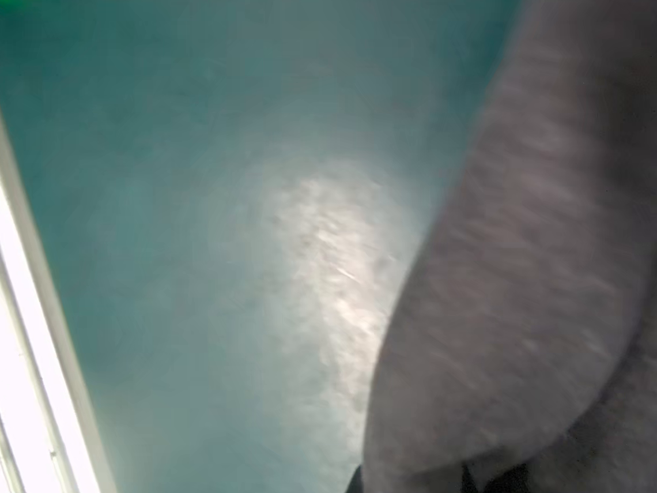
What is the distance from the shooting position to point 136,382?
0.156 metres

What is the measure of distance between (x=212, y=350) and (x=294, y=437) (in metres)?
0.040

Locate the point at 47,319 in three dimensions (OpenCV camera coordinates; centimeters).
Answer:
(-10.8, 2.8, 17.3)

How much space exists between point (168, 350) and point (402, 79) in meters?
0.118

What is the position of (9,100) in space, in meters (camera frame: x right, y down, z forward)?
(-0.117, -0.050, 0.171)

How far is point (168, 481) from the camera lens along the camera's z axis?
0.504ft

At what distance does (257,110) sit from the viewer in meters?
0.132

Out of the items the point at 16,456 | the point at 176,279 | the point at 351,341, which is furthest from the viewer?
the point at 16,456

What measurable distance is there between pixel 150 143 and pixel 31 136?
0.175 ft

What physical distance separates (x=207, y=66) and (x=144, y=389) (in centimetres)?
10.9

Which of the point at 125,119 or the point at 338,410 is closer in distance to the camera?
the point at 338,410

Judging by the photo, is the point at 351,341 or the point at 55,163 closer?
the point at 351,341

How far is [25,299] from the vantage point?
0.177 metres

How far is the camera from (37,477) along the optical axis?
182mm

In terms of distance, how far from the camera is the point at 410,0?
0.369 ft

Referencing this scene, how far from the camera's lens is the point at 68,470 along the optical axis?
6.90 inches

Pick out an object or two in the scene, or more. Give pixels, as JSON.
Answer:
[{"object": "pants", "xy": [527, 289]}]

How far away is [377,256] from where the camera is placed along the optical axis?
0.389 feet
